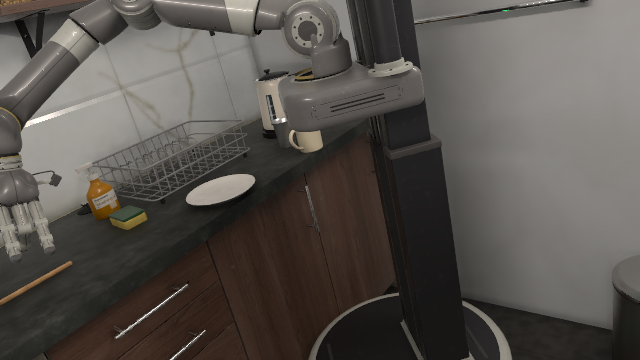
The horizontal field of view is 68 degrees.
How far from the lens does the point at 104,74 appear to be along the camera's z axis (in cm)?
157.6

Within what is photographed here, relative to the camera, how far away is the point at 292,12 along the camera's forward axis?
1.005m

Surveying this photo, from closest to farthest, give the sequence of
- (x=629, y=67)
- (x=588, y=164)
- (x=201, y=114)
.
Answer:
(x=629, y=67) < (x=588, y=164) < (x=201, y=114)

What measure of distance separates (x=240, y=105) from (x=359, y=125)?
0.601 metres

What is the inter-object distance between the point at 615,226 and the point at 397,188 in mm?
849

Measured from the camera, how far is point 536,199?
1611 millimetres

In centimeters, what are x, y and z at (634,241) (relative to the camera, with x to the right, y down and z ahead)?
(97.5, 19.1, 148.3)

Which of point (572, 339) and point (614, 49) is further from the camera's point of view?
point (572, 339)

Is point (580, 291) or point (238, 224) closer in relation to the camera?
point (238, 224)

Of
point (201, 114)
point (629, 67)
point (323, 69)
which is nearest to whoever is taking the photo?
point (323, 69)

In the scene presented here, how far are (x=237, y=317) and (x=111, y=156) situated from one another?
2.330ft

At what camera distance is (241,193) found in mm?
1279

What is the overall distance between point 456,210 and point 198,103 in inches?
42.56

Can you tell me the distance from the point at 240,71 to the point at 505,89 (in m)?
1.078

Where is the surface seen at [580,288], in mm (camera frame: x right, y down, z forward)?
(902, 376, 1656)

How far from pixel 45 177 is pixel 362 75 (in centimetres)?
105.5

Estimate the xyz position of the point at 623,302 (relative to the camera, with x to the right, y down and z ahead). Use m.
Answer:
(0.840, 0.339, 1.324)

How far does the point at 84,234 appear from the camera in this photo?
131.5 cm

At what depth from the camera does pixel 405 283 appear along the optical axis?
1.313 metres

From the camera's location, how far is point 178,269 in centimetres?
119.1

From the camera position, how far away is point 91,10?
1.014 metres

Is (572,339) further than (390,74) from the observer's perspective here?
Yes

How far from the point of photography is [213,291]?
1.284 m
